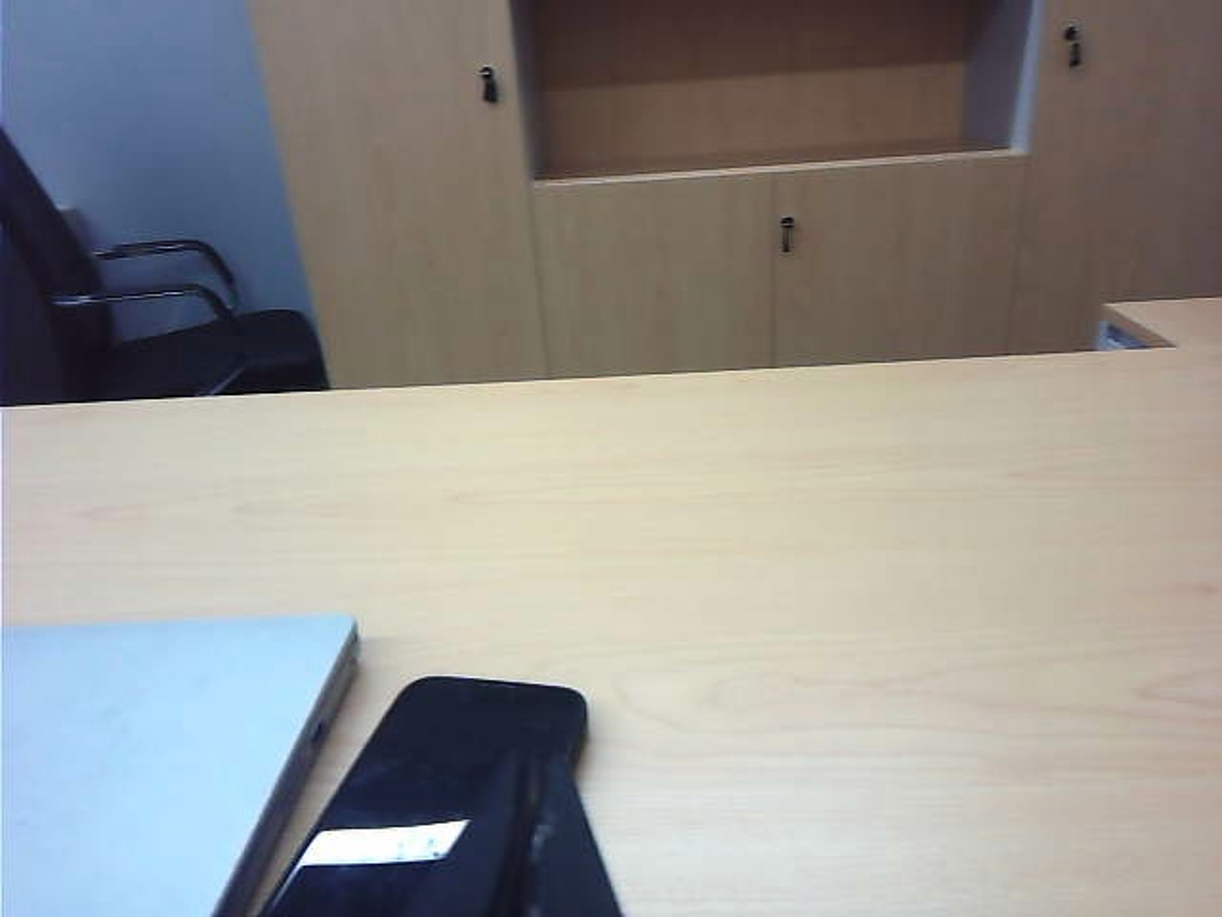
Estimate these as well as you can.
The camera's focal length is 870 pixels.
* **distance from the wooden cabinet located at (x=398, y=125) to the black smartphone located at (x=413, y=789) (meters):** 1.708
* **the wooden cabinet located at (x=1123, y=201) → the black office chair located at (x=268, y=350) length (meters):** 1.896
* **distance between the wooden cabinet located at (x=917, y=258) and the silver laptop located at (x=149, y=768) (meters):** 1.813
